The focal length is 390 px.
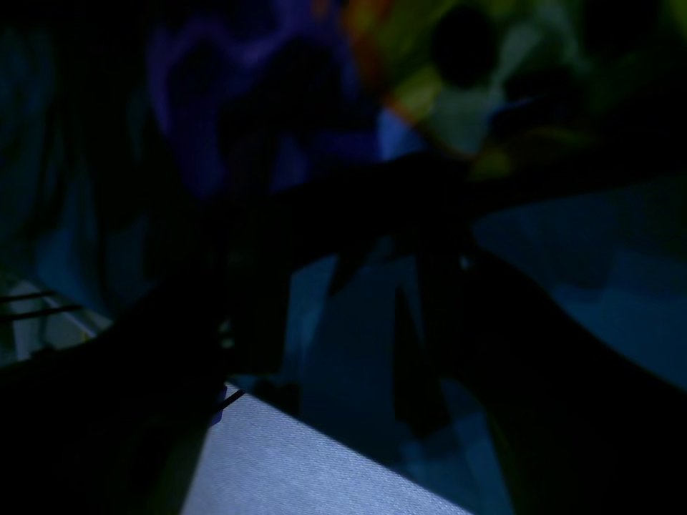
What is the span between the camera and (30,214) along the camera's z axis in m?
0.227

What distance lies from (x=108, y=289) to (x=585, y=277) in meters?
0.219

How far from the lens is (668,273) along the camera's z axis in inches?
4.60

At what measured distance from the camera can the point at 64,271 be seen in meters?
0.222

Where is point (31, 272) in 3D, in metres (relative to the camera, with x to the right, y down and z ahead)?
(-0.181, 0.009, 0.230)

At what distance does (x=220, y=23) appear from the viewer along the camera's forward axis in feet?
0.526

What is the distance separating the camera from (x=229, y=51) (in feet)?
0.525

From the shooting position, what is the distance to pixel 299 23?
149mm

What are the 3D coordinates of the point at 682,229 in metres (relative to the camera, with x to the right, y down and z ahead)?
(0.101, -0.008, 0.114)

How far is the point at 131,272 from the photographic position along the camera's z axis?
0.658 feet

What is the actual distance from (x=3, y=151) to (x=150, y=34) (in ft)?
0.429

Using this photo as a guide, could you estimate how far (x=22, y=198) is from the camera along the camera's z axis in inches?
8.98

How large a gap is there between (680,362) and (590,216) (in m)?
0.052

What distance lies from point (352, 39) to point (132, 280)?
154 millimetres

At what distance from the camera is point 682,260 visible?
11.5cm

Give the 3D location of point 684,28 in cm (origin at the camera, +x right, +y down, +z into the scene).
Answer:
(9.7, -6.5, 10.8)

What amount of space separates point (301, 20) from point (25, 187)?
0.625ft

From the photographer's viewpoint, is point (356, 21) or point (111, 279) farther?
point (111, 279)

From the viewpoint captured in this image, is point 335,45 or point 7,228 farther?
point 7,228

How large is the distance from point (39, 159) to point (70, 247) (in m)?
0.053

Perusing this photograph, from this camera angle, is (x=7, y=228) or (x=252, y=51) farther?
(x=7, y=228)
